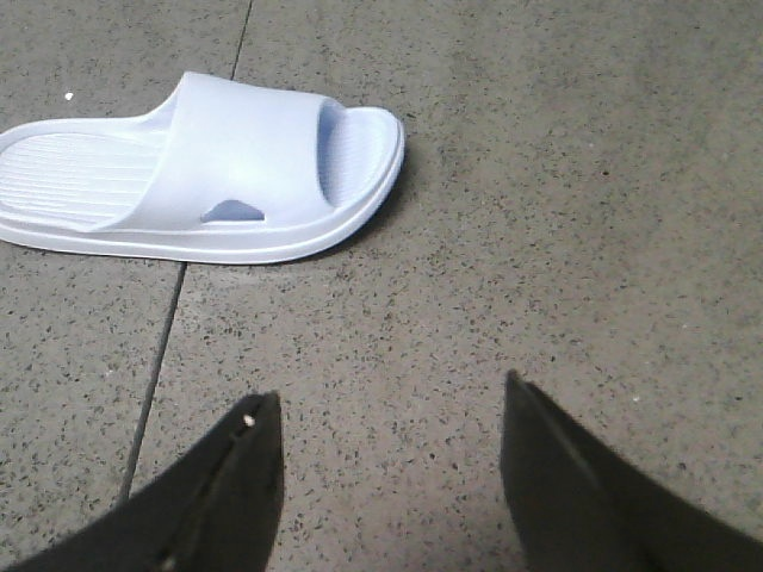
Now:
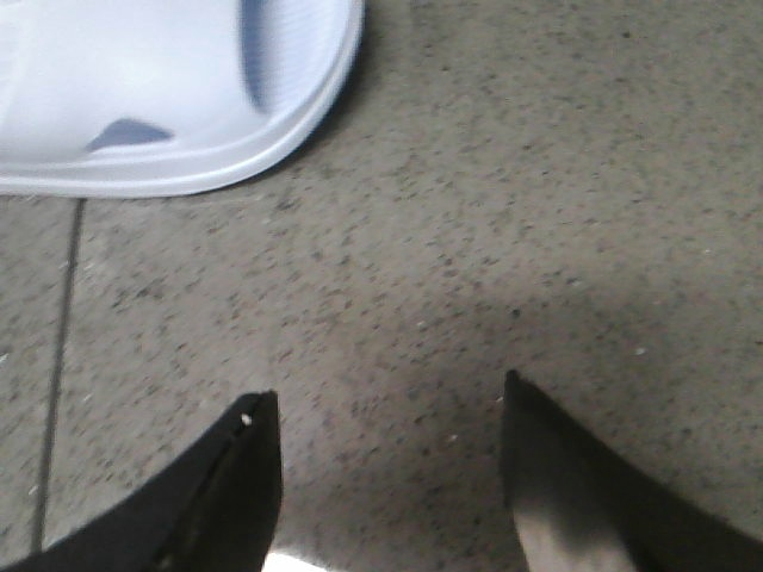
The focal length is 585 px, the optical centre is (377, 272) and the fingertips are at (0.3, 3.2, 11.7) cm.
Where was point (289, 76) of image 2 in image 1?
[350, 183]
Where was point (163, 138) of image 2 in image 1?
[257, 218]
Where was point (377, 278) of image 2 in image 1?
[414, 330]
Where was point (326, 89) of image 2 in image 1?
[377, 192]
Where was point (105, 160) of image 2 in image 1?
[211, 230]
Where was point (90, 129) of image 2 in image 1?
[205, 205]
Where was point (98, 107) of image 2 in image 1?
[214, 190]
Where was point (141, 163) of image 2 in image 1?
[236, 235]
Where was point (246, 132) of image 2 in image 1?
[316, 217]
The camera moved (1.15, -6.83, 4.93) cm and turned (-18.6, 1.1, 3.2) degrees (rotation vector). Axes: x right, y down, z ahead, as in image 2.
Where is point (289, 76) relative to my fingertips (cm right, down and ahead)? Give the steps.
Match in image 1: (350, 183)
Lens distortion: small
Without the rotation = (350, 183) rotated by (18.6, -1.1, -3.2) degrees = (324, -27)
Disparity in y = -27 - 76 = -103 px
Pixels from centre = -27 - 272 = -299 px
Depth = (focal length · move down - pixels from centre · move ahead) / disparity = (585 · (-6.83) - (-299) · 4.93) / (-103) = (-3995.55 - (-1474.07)) / (-103) = -2521.48 / (-103) = 24.5 cm
Right of the camera = (x - centre x) · depth / focal length = (289 - 377) · 24.5 / 585 = -3.7 cm
Down from the camera = (y - centre y) · depth / focal length = (76 - 272) · 24.5 / 585 = -8.2 cm
From the fingertips = (right, down, depth) - fingertips = (-3.7, -8.2, 24.5) - (0.3, 3.2, 11.7) = (-4.0, -11.4, 12.8) cm
Would closing now pinch that exact spot? no
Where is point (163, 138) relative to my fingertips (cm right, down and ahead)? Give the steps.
Match in image 1: (257, 218)
Lens distortion: small
Without the rotation = (257, 218) rotated by (18.6, -1.1, -3.2) degrees = (225, 21)
Disparity in y = 21 - 138 = -117 px
Pixels from centre = 21 - 272 = -251 px
Depth = (focal length · move down - pixels from centre · move ahead) / disparity = (585 · (-6.83) - (-251) · 4.93) / (-117) = (-3995.55 - (-1237.43)) / (-117) = -2758.12 / (-117) = 23.6 cm
Right of the camera ≈ -8.5 cm
Down from the camera ≈ -5.3 cm
From the fingertips = (right, down, depth) - fingertips = (-8.5, -5.3, 23.6) - (0.3, 3.2, 11.7) = (-8.8, -8.5, 11.9) cm
Would closing now pinch that exact spot? no
